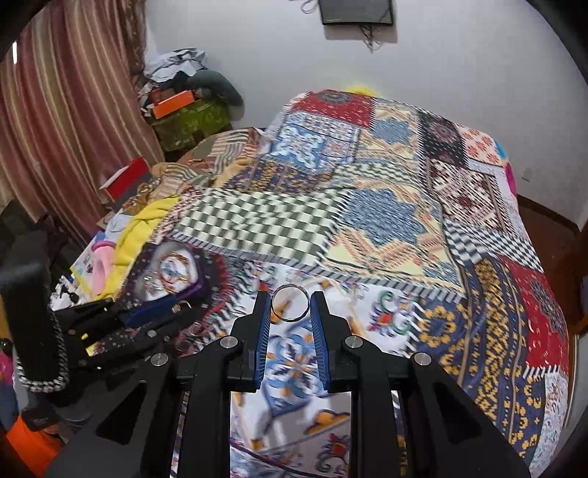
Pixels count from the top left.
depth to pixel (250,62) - 116.9 cm
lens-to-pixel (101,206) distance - 124.5 cm
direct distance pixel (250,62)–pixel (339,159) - 127.2 cm
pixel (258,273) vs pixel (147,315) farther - pixel (258,273)
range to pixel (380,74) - 95.1 cm
